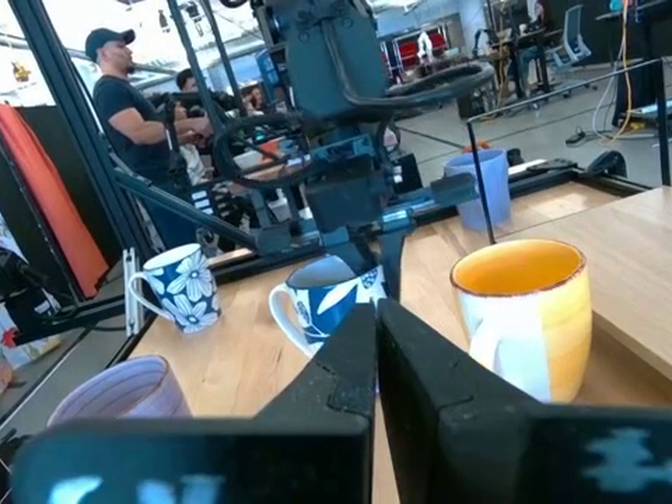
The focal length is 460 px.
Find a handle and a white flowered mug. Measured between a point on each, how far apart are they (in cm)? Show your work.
Handle: pixel (137, 275), depth ≈ 60.7 cm
White flowered mug: pixel (175, 272), depth ≈ 59.6 cm
Difference across the image ≈ 5.5 cm
Depth difference = 60.7 - 59.6 = 1.1 cm
Distance = √(difference across the image² + depth difference²) = √(5.5² + 1.1²) = 5.6 cm
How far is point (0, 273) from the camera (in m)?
0.766
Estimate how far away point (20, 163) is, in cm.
341.2
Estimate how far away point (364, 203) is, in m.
0.315
